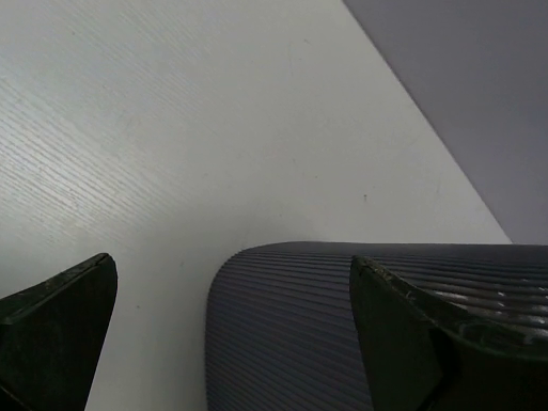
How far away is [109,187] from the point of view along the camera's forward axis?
0.32 meters

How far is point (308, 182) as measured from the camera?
461 mm

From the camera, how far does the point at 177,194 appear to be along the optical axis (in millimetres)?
357

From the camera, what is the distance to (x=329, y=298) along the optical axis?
274 millimetres

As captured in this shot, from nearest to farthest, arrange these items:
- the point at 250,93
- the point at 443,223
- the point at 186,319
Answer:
the point at 186,319
the point at 250,93
the point at 443,223

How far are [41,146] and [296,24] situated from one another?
0.29 metres

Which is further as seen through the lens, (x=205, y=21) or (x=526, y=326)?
(x=205, y=21)

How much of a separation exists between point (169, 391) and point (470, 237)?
1.829ft

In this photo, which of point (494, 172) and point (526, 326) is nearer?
point (526, 326)

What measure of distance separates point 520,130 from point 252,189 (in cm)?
38.3

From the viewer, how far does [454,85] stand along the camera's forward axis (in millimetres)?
541

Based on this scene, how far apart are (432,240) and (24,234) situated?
537 mm

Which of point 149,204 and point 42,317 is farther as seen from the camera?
point 149,204

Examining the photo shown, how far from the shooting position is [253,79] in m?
0.41

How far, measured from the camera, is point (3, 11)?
27.1 centimetres

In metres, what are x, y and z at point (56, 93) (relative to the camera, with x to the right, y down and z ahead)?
(-0.157, -0.081, 0.293)

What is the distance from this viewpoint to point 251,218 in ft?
1.34

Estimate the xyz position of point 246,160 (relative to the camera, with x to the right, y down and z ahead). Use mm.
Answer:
(-27, -43, 406)

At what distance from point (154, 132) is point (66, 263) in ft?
0.41

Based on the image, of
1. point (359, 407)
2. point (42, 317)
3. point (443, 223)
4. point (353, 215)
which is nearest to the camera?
point (42, 317)

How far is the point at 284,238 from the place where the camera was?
43.9 centimetres

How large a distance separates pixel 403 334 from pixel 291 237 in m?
0.35

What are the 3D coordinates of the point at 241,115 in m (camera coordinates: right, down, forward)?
(-0.031, -0.085, 0.402)
